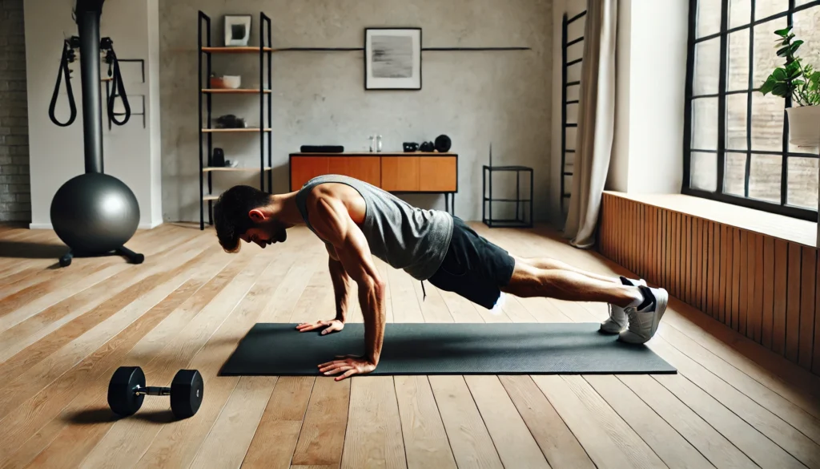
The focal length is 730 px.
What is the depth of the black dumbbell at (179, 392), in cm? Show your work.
Opposite edges: (107, 389), (203, 393)
Physical size ≈ 29.5 cm
Size in the image = √((203 - 107)² + (393 - 389)²) = 96 px
Distance = focal length × physical size / size in the image = 730 × 29.5 / 96 = 224.3 cm
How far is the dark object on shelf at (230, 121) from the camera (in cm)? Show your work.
Opposite edges: (215, 121), (245, 121)
Physical size ≈ 29.0 cm
Size in the image = 245 - 215 = 30 px
Distance = focal length × physical size / size in the image = 730 × 29.0 / 30 = 705.7 cm
